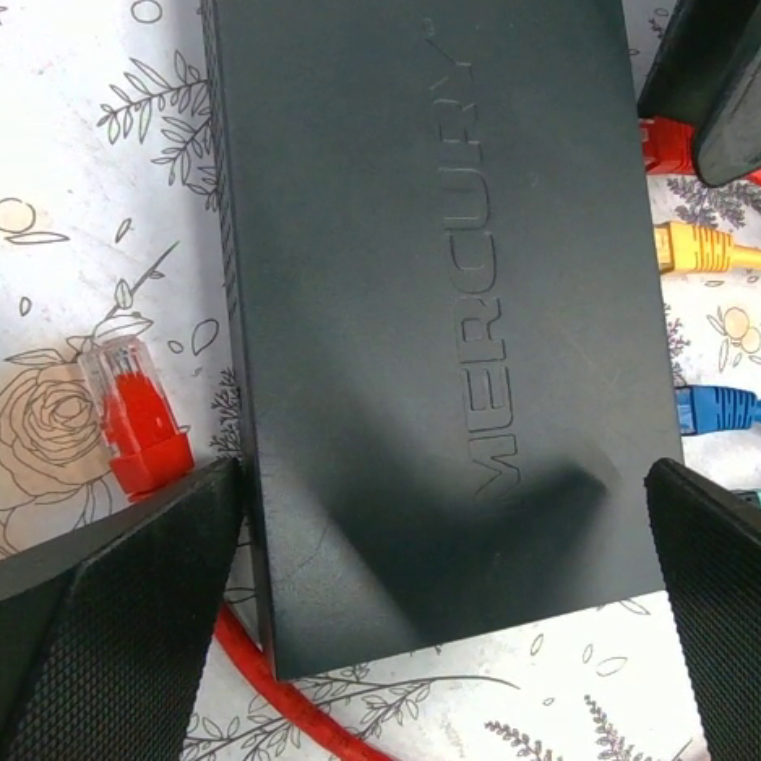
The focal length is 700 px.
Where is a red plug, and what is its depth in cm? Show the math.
Location: (151, 451)
Endpoints: (102, 429), (165, 400)
Apparent size = √((165 - 102)² + (429 - 400)²) = 69 px
True size ≈ 1.3 cm
Depth = focal length × true size / apparent size = 700 × 1.3 / 69 = 13.2 cm
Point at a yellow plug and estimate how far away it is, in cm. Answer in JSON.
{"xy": [690, 249], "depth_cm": 18.6}
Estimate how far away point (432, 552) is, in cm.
14.0
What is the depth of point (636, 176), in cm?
16.9
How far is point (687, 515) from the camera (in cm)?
12.4
